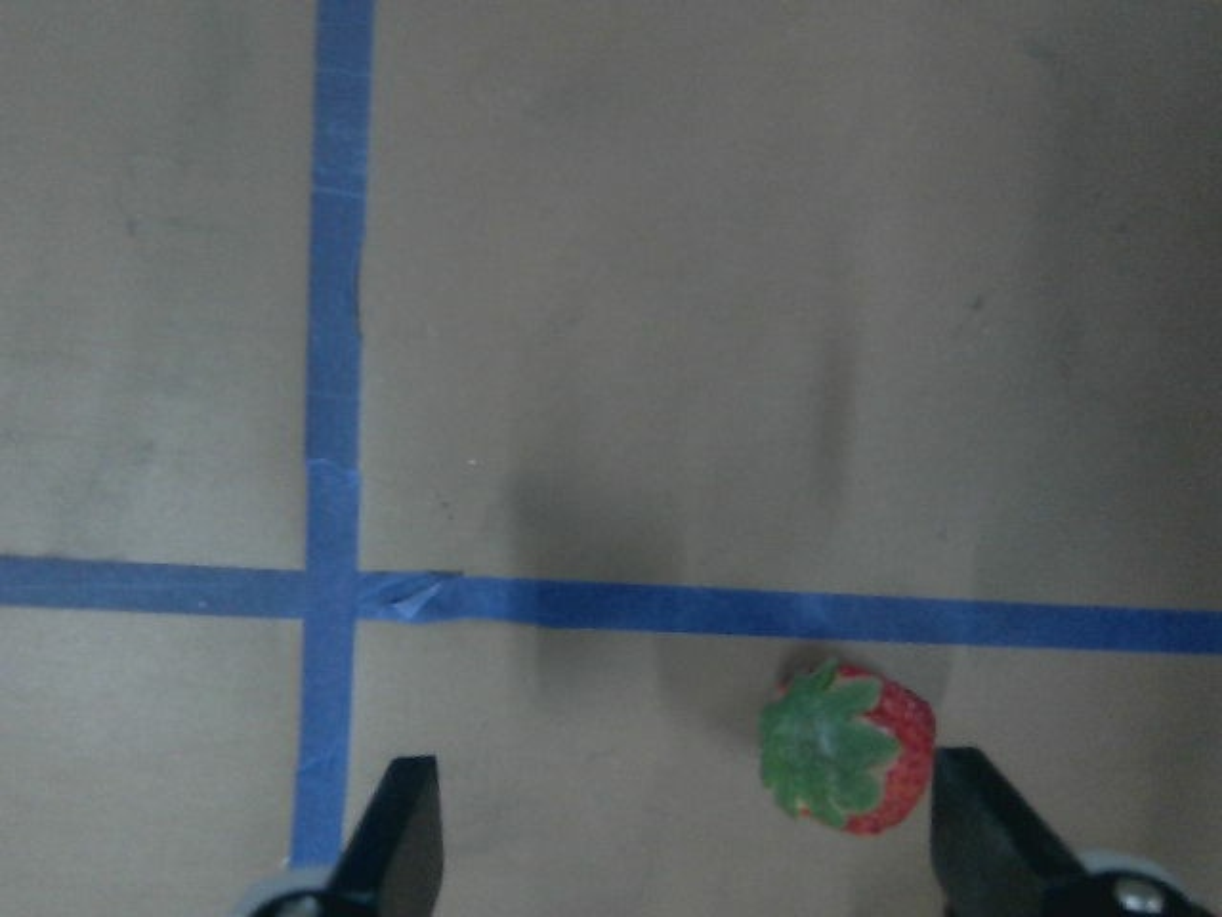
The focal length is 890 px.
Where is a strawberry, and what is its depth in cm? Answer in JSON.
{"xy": [846, 734], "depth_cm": 16.0}
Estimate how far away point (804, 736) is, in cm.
16.2
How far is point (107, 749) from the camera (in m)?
0.175
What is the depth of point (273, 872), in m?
0.183
